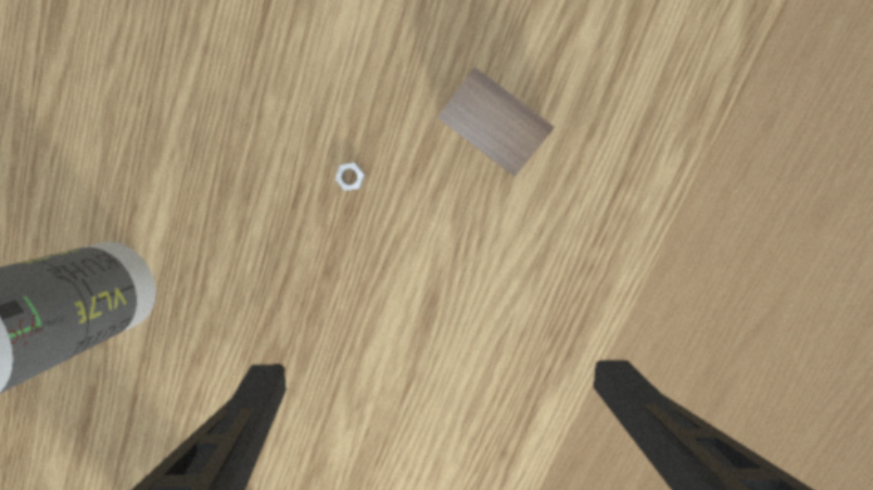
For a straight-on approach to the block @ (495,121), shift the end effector 3.2 cm right and 6.0 cm up.
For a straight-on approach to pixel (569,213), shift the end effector 7.4 cm right and 1.7 cm up.
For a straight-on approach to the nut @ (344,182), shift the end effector 3.6 cm left and 3.0 cm up.
